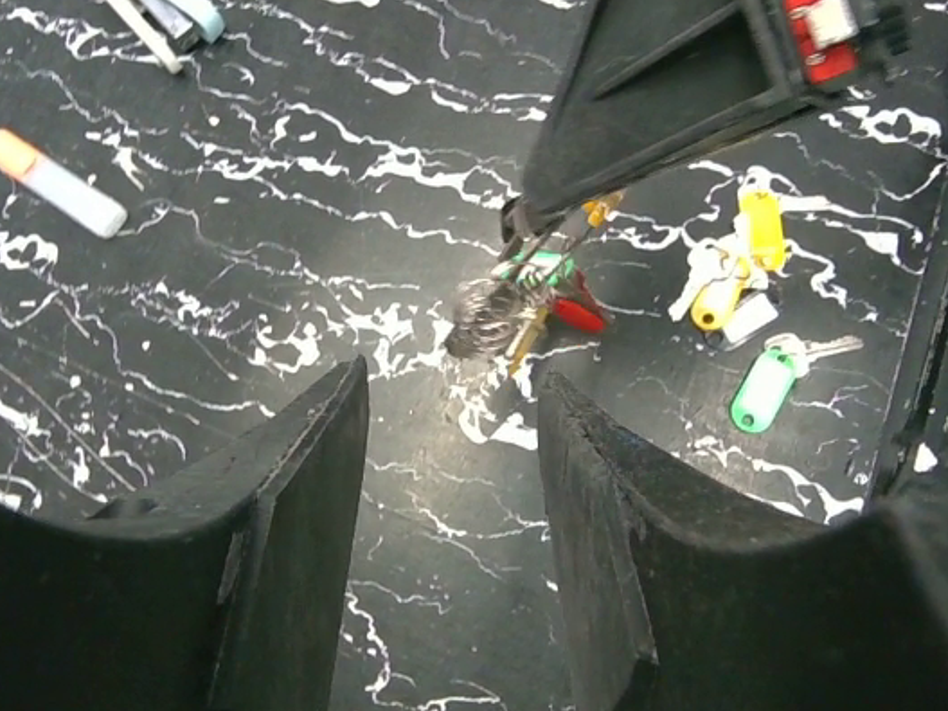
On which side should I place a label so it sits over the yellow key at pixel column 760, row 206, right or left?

right

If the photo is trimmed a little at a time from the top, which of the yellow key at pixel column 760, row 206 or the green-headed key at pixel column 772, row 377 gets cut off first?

the yellow key

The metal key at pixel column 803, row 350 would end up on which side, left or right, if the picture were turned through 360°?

right

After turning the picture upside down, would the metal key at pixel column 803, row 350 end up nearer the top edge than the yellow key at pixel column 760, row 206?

yes

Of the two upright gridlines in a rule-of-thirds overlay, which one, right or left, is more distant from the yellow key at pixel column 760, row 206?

left

